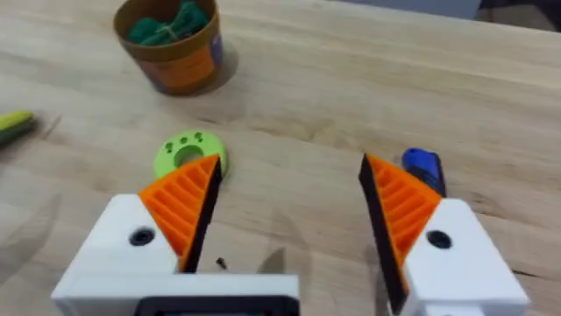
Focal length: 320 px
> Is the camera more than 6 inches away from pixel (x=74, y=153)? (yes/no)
Yes
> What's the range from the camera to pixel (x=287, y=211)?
That's 14.1 inches.
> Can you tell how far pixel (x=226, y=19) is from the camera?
Roughly 13.5 inches from the viewpoint.
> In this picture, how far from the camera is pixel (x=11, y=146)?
Looks like 14.4 inches.
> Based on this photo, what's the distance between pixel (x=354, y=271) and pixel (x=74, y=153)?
About 13.5 inches apart.
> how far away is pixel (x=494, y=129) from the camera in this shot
The camera is 14.8 inches from pixel (x=494, y=129).
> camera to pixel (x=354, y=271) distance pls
13.1 inches.
